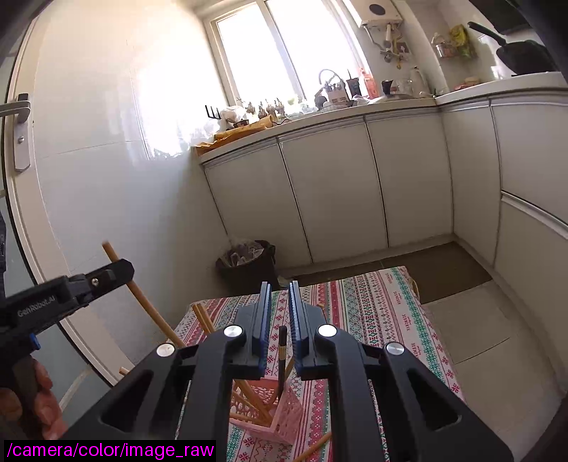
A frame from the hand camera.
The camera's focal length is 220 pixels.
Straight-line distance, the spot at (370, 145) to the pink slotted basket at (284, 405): 95.6 centimetres.
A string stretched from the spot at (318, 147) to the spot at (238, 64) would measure 120.2 centimetres.
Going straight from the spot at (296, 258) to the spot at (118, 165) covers 91.2 centimetres.
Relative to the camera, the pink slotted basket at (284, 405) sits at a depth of 19.3 centimetres.
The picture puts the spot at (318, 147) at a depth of 88.9 centimetres.
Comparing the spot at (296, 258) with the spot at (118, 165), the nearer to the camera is the spot at (118, 165).
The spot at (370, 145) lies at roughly 84.0 centimetres from the camera.
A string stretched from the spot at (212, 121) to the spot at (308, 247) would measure 95.7 centimetres.
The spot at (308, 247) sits 108.5 centimetres from the camera.
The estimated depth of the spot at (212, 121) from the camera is 118.6 centimetres.
